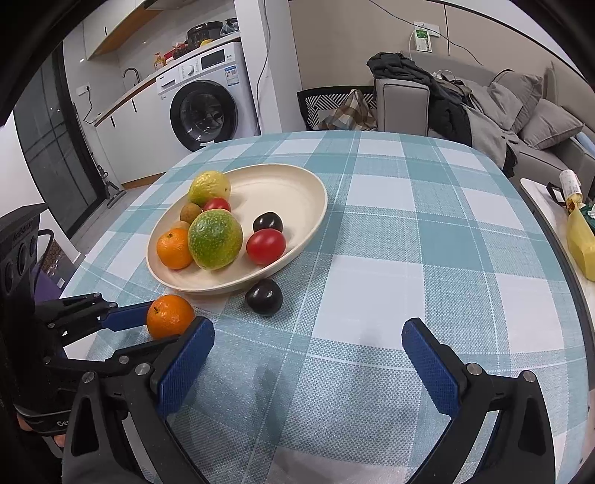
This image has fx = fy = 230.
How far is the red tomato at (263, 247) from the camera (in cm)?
17.8
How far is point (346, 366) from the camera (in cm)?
13.0
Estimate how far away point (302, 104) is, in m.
1.307
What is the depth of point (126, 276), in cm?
21.4
